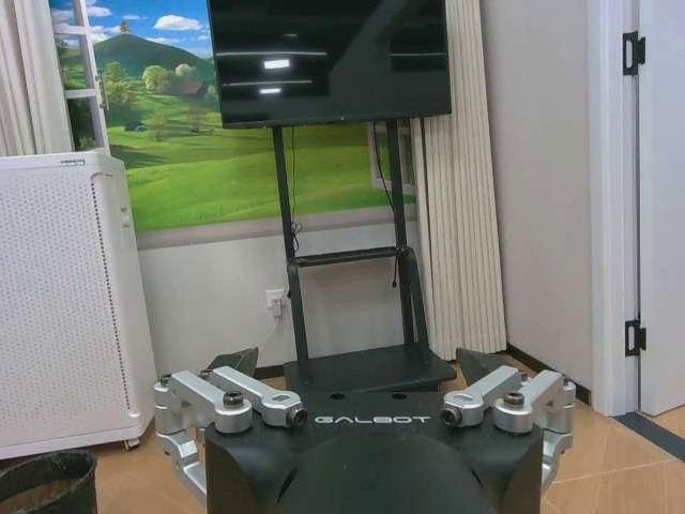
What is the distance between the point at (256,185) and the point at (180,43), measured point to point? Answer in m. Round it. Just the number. 0.7
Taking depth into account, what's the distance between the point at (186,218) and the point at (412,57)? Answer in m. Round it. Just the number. 1.2
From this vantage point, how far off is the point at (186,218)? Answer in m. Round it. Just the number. 1.9
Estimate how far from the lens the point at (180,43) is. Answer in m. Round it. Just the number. 1.8
